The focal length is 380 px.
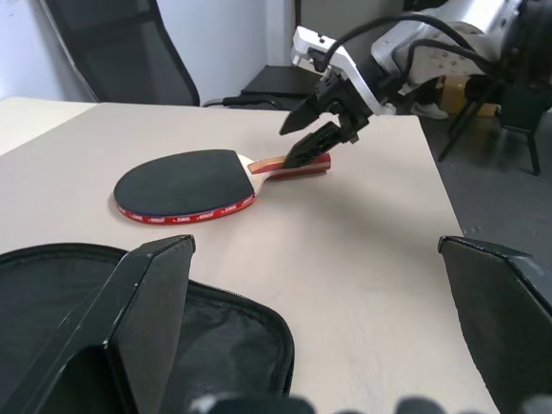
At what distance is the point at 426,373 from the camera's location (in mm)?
233

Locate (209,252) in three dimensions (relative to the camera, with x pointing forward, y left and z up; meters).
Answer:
(0.340, 0.059, -0.041)

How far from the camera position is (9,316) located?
0.869 ft

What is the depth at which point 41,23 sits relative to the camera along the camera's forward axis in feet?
2.770

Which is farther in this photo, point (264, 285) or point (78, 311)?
point (264, 285)

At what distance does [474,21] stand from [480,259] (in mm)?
271

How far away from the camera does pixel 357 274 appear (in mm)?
310

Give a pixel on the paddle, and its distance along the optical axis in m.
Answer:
(184,185), 0.433 m

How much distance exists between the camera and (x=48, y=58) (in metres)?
0.854

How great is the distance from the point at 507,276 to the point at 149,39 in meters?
1.164

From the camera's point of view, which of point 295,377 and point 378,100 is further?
point 378,100

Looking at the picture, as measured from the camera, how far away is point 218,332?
0.844 feet

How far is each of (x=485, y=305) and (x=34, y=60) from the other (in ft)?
3.276

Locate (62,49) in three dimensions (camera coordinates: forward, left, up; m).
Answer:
(0.889, 0.498, 0.367)

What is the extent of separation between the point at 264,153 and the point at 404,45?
23.5cm

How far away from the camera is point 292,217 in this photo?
0.382 metres

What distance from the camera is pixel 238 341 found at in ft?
0.826
